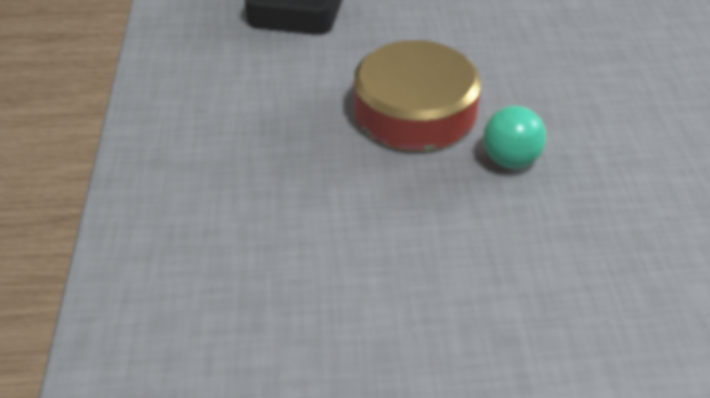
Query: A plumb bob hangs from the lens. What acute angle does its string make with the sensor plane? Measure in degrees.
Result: 46
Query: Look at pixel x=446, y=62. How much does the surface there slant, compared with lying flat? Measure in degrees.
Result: 0
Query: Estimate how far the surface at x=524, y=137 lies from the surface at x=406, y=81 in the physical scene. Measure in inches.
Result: 3.5
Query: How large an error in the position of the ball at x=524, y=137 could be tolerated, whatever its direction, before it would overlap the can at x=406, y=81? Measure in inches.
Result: 0.6
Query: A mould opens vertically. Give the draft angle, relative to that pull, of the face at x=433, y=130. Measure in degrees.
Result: 0
